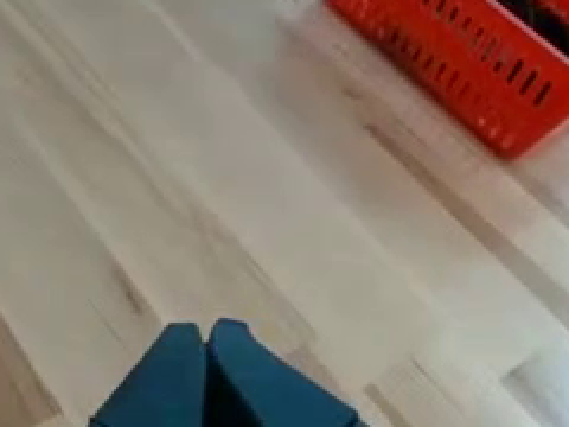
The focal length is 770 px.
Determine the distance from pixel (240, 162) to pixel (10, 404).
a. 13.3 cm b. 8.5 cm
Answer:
a.
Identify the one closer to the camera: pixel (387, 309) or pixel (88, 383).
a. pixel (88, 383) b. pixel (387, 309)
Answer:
a.
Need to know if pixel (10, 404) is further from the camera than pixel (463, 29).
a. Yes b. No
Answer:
b.
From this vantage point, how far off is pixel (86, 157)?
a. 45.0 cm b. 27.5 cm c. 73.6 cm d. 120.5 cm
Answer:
b.
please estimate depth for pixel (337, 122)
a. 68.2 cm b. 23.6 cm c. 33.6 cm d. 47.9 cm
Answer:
c.
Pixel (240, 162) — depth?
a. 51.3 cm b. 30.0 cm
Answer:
b.
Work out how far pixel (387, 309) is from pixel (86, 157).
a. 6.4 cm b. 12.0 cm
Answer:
b.
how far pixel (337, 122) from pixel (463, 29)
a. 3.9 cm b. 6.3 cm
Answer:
b.
